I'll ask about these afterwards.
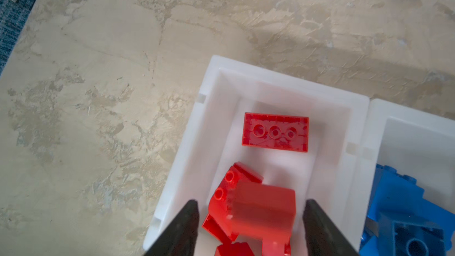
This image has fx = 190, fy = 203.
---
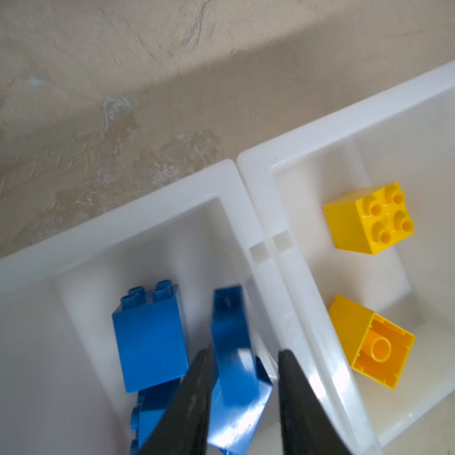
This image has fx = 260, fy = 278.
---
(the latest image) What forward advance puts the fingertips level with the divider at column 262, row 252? Estimated 1.9cm.
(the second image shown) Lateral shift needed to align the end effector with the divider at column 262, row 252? 0.6cm right to line up with the divider at column 262, row 252.
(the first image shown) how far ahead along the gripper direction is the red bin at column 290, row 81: 6.7cm from the fingertips.
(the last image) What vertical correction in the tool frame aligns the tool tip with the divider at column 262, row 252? Offset is 3.5cm up.
